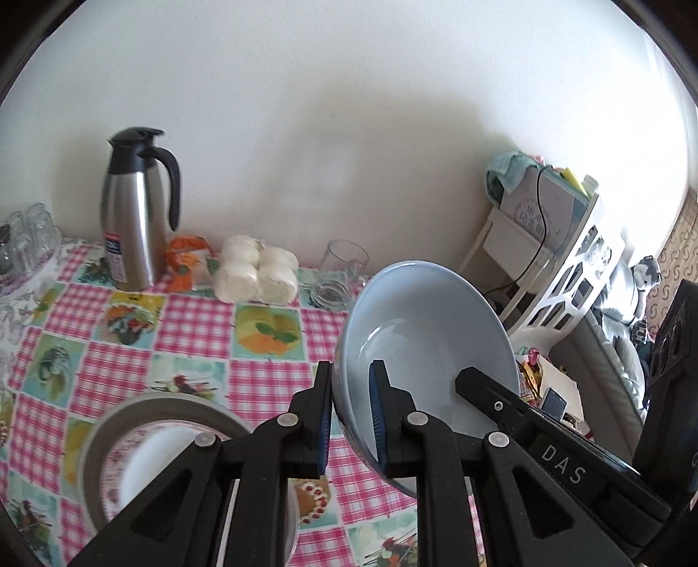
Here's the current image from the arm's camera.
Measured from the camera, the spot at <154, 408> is 9 in away.
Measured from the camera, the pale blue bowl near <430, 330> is 6 in away.
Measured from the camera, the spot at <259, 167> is 18 in away.
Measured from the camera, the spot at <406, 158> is 20 in away.
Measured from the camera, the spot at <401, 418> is 3 in away.
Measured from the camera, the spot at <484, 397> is 5 in away.
